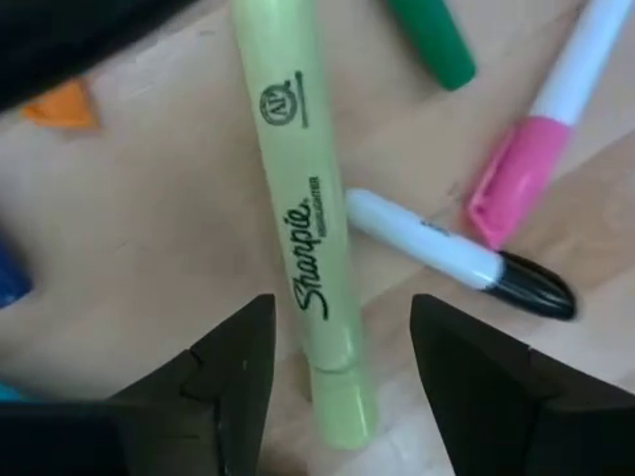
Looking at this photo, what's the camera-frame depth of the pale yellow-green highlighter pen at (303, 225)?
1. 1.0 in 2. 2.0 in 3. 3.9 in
3. 3.9 in

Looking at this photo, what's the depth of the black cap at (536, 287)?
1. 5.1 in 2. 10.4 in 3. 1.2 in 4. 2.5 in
1. 5.1 in

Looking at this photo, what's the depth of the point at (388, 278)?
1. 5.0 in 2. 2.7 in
1. 5.0 in

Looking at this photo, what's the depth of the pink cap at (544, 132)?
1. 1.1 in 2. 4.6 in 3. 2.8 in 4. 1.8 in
2. 4.6 in

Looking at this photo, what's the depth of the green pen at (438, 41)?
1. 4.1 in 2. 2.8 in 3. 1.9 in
1. 4.1 in

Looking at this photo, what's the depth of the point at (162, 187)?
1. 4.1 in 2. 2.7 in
1. 4.1 in

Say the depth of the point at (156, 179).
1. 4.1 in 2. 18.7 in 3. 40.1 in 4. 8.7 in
1. 4.1 in

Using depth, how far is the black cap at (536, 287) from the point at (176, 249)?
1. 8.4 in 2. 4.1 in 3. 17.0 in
2. 4.1 in

